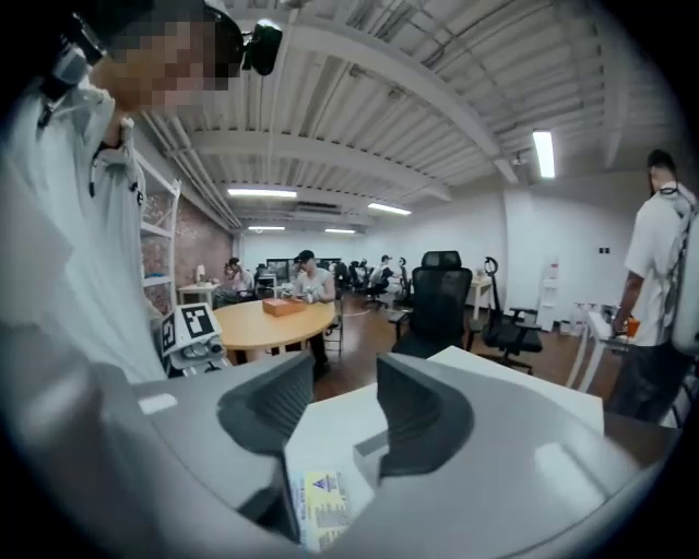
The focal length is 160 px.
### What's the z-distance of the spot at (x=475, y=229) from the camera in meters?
3.43m

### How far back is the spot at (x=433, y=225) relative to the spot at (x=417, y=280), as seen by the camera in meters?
2.93m

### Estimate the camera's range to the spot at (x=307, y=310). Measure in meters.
1.28m

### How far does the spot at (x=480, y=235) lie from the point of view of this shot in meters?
3.35m

